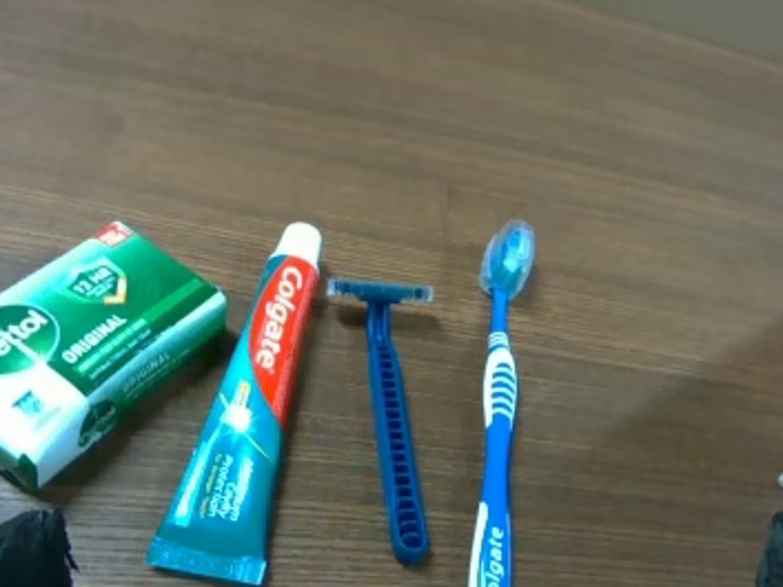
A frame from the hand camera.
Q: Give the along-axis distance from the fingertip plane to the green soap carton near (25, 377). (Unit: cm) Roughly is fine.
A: about 11 centimeters
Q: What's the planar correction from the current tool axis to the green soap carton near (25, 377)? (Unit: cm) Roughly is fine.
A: left: 12 centimeters / down: 4 centimeters
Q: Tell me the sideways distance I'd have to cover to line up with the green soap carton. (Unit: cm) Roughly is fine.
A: left: 12 centimeters
